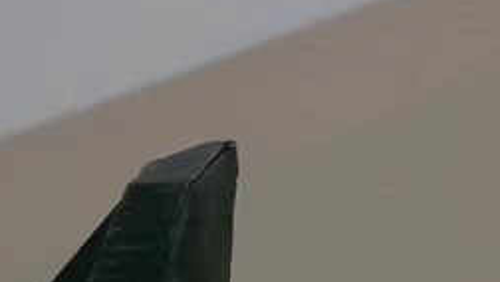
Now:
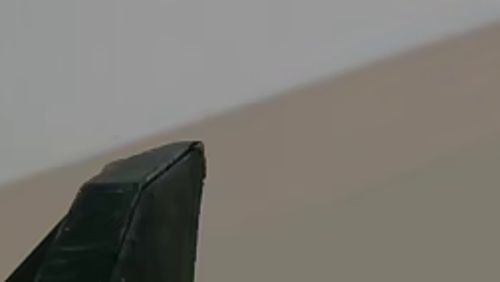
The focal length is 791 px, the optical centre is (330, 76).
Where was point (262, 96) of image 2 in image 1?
[205, 56]
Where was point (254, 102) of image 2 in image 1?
[197, 62]
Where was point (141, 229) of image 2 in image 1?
on the gripper
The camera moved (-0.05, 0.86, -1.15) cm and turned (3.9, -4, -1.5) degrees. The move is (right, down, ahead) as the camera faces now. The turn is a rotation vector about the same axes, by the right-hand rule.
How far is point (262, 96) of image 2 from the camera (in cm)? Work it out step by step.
In image 1: (205, 56)
Lens distortion: small
Without the rotation = (205, 56) rotated by (-3.9, 4, 1.5) degrees = (261, 107)
Parallax in y = 107 - 96 = 11 px
Pixels from centre = 107 - 76 = 31 px
Depth = (focal length · move down - pixels from centre · move ahead) / parallax = (791 · 0.86 - 31 · (-1.15)) / 11 = (680.26 - (-35.65)) / 11 = 715.91 / 11 = 65.1 cm
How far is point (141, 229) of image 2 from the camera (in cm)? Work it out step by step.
In image 1: it moves with the camera, so can't triangulate
Depth by eye ≈ 7.5 cm
